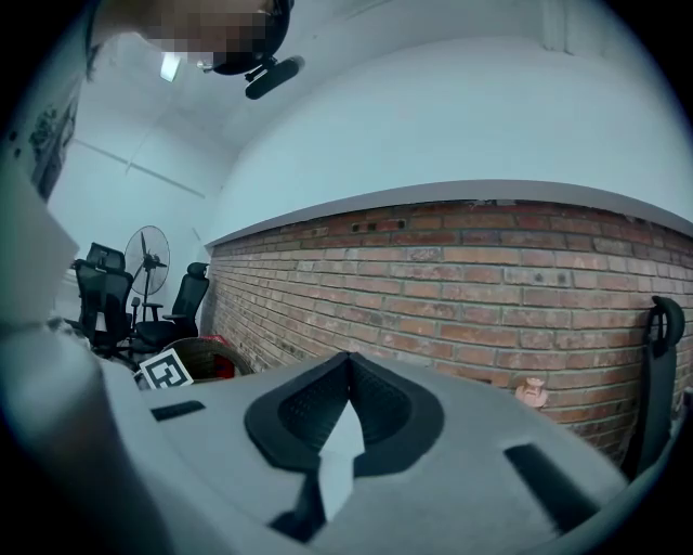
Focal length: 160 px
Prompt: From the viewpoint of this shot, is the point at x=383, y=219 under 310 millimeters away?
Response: no

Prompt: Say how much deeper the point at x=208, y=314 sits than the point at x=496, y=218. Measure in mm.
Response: 1138 millimeters

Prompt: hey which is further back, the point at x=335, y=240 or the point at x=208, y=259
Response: the point at x=208, y=259

